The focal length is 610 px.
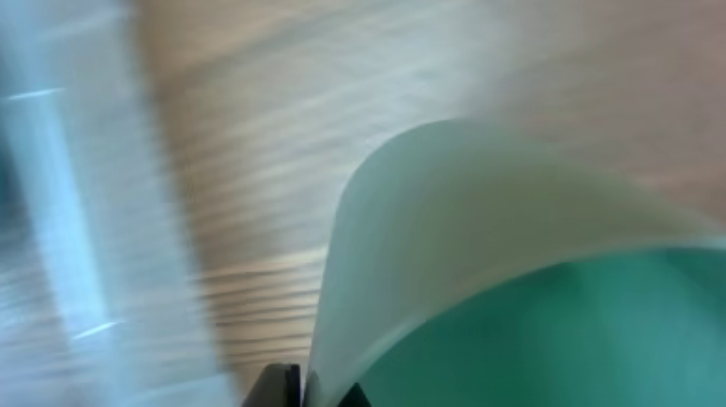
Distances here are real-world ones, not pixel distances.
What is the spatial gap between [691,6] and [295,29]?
0.584 feet

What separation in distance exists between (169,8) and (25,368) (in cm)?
21.8

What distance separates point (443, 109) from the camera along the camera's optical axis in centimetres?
29.4

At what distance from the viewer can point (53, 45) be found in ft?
1.006

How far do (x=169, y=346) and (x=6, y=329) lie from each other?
0.099 m

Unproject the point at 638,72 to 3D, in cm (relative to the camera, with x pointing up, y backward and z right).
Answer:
(5.9, -28.4, 12.3)

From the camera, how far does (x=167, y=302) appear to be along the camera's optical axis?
0.318 m

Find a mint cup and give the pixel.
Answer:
(588, 310)

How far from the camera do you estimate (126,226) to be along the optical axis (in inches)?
12.39

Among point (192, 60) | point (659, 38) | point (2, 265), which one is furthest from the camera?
point (2, 265)

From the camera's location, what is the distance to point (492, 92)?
291mm

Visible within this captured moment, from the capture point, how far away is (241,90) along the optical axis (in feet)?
0.991

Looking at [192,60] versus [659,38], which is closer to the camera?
[659,38]

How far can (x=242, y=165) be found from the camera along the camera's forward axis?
30.7 centimetres

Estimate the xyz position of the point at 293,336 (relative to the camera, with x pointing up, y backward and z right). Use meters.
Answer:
(-0.069, -0.315, -0.037)

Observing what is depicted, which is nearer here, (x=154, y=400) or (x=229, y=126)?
(x=229, y=126)

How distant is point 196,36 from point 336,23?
0.072 m

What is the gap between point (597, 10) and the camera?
0.925 ft
